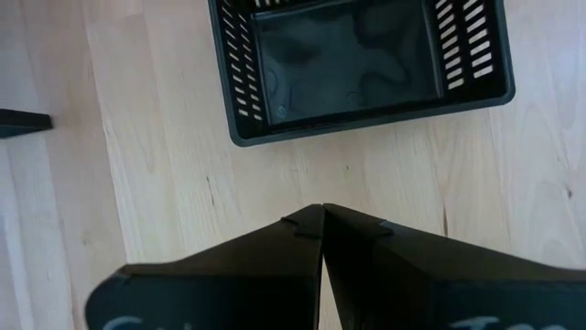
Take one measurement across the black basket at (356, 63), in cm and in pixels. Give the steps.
Actual size ≈ 15.3 cm
Opposite edges: (220, 74), (507, 33)
Size in pixels = √((507 − 220)² + (74 − 33)²) = 290 px
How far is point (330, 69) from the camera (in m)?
0.21
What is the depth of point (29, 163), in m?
0.23
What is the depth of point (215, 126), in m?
0.22
